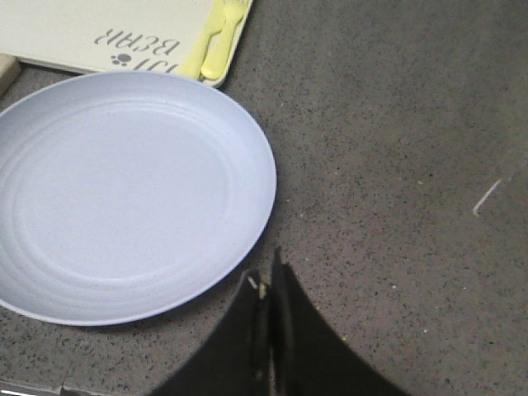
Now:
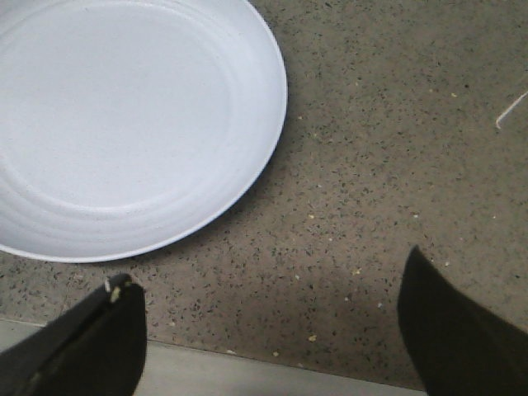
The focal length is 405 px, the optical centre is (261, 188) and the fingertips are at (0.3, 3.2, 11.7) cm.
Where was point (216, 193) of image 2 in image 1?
[214, 264]
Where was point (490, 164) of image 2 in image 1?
[457, 241]
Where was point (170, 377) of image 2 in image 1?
out of view
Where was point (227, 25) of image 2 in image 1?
[225, 126]
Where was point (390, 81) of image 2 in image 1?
[365, 171]
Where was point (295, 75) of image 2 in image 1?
[283, 165]
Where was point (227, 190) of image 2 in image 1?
[224, 262]
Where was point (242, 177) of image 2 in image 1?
[238, 250]
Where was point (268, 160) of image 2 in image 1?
[260, 235]
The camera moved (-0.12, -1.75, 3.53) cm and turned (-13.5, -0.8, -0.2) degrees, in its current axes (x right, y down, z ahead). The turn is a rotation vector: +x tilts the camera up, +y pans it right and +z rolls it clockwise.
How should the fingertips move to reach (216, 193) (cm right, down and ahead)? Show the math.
In image 1: (214, 264)
Lens distortion: small
Corrected for the turn = (214, 264) rotated by (13.5, 0.8, 0.2) degrees = (220, 167)
Shift in y = 167 - 193 = -26 px
Pixels from centre = 167 - 188 = -21 px
Depth = (focal length * move down - pixels from centre * move ahead) / shift = (405 * (-1.75) - (-21) * 3.53) / (-26) = (-708.75 - (-74.13)) / (-26) = -634.62 / (-26) = 24.4 cm
Right of the camera = (x - centre x) * depth / focal length = (216 - 261) * 24.4 / 405 = -2.7 cm
Down from the camera = (y - centre y) * depth / focal length = (193 - 188) * 24.4 / 405 = 0.3 cm
From the fingertips = (right, down, depth) - fingertips = (-2.7, 0.3, 24.4) - (0.3, 3.2, 11.7) = (-3.0, -2.9, 12.7) cm
Between the fingers? no
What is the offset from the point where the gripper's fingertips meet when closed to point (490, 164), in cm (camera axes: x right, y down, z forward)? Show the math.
In image 1: (457, 241)
Lens distortion: small
Corrected for the turn = (457, 241) rotated by (13.5, 0.8, 0.2) degrees = (463, 146)
Shift in x = 463 - 490 = -27 px
Pixels from centre = 463 - 261 = 202 px
Depth = (focal length * move right - pixels from centre * move ahead) / shift = (405 * (-0.12) - 202 * 3.53) / (-27) = (-48.6 - 713.06) / (-27) = -761.66 / (-27) = 28.2 cm
Right of the camera: about 15.8 cm
Down from the camera: about -1.6 cm
From the fingertips = (right, down, depth) - fingertips = (15.8, -1.6, 28.2) - (0.3, 3.2, 11.7) = (15.5, -4.8, 16.5) cm
Between the fingers? no
